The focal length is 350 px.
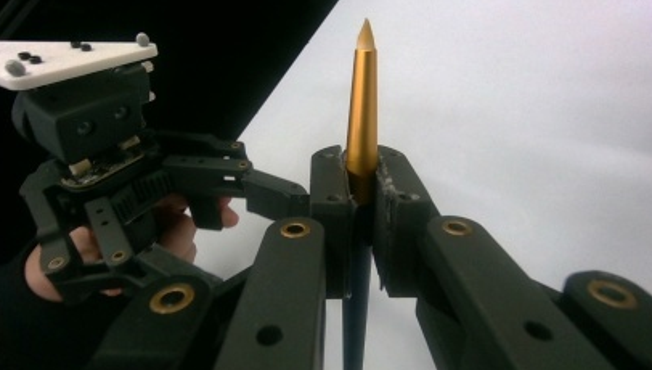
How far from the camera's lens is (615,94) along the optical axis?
0.579 feet

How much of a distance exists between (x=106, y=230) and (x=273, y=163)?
0.241m

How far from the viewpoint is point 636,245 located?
0.140 metres

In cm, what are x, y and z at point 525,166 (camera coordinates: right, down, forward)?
(11.0, -1.0, 18.9)

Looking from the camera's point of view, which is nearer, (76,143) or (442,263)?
(442,263)

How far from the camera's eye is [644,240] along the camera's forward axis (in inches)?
5.46

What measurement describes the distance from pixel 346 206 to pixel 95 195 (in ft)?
0.480

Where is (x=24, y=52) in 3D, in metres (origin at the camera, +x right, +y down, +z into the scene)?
(-0.140, -0.062, 0.164)

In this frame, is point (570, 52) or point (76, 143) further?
point (570, 52)

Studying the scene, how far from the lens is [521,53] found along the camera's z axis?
0.232 m

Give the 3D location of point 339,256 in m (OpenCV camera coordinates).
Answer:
(0.003, 0.017, 0.084)

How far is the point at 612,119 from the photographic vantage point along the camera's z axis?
0.171 m

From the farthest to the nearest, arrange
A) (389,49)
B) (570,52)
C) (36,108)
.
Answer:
(389,49), (570,52), (36,108)

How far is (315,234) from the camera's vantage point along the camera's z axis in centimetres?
7.5

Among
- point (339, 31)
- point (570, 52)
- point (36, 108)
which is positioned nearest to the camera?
point (36, 108)

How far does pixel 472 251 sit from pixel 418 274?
1.8 cm

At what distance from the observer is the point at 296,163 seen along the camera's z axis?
0.351 meters

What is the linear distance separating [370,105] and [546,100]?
0.516ft

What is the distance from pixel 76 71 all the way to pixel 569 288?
0.196 metres

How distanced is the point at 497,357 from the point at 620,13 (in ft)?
0.796

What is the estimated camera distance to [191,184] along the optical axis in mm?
191

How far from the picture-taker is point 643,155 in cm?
15.4

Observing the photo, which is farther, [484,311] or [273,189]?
[273,189]
